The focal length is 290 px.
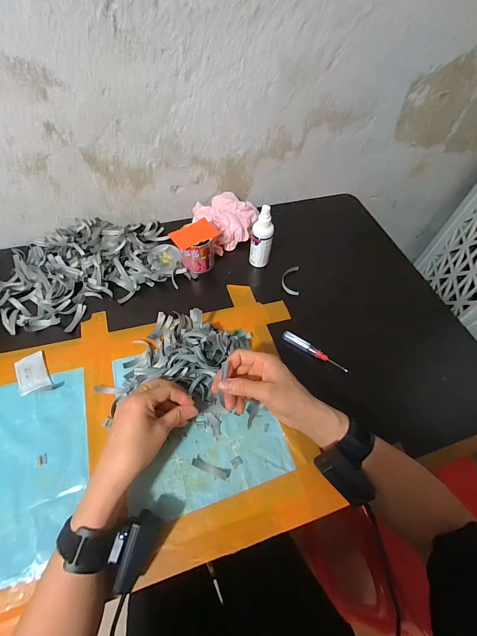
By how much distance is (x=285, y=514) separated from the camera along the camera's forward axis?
1.214 feet

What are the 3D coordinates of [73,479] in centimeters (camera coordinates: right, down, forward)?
(-21.4, 20.9, 37.8)

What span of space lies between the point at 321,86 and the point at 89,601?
791mm

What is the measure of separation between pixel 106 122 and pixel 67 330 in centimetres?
34.5

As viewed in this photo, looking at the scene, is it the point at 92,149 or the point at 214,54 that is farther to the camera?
the point at 92,149

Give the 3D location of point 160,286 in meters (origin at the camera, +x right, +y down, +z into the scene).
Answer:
(-0.150, -0.060, 0.559)

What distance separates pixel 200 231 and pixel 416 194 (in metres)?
0.68

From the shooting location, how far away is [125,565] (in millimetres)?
302

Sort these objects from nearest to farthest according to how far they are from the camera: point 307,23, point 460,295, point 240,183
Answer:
point 307,23 < point 240,183 < point 460,295

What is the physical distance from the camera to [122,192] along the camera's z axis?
576mm

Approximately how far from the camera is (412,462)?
347 millimetres

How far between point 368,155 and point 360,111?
0.10m

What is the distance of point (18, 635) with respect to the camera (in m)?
0.26

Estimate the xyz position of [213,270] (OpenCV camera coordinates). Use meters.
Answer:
(-0.054, -0.101, 0.626)

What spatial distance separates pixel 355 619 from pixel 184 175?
110.7 centimetres

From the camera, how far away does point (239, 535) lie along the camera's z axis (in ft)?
1.17

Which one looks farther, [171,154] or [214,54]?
[171,154]

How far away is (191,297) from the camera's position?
24.16 inches

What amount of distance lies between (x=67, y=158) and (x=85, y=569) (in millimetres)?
575

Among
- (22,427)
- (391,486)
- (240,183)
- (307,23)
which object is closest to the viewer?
(391,486)

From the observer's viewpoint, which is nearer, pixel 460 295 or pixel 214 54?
pixel 214 54

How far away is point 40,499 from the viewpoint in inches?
14.25

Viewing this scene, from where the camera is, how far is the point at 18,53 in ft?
1.25
